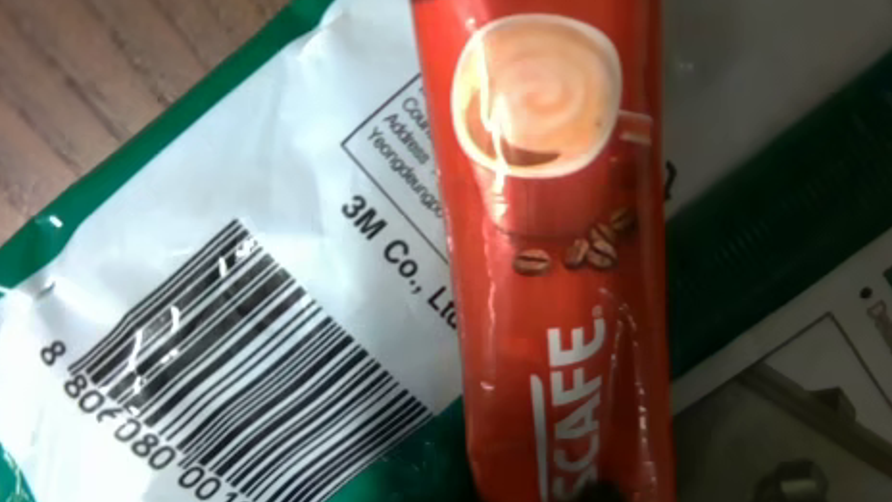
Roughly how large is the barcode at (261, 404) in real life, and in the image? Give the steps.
Physical size ~ 3.4 cm
Opposite edges: (151, 295), (342, 484)
Apparent size = sqrt((342 - 151)**2 + (484 - 295)**2) = 269 px
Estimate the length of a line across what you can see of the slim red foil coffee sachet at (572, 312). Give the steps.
Physical size ~ 2.5 cm
Opposite edges: (459, 315), (663, 310)
Apparent size = sqrt((663 - 459)**2 + (315 - 310)**2) = 204 px
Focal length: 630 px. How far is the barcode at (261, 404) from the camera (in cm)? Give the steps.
Depth = focal length * physical size / apparent size = 630 * 3.4 / 269 = 8.0 cm
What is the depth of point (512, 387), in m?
0.075
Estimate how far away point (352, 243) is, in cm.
7.8
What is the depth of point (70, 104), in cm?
8.1
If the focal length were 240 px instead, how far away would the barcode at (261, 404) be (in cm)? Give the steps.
Depth = focal length * physical size / apparent size = 240 * 3.4 / 269 = 3.0 cm
